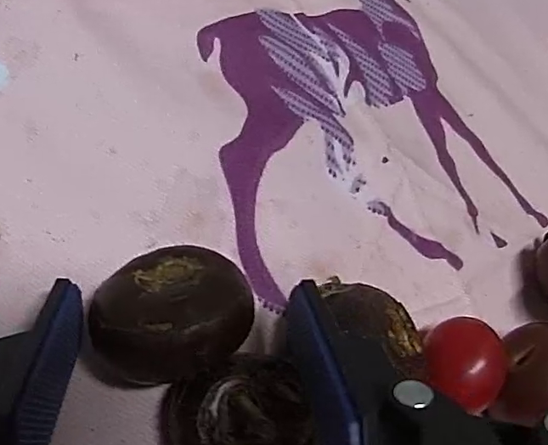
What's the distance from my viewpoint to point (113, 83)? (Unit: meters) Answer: 0.157 m
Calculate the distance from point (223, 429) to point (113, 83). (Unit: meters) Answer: 0.110 m
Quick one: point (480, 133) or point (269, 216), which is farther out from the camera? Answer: point (480, 133)
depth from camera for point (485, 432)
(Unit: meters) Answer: 0.078 m
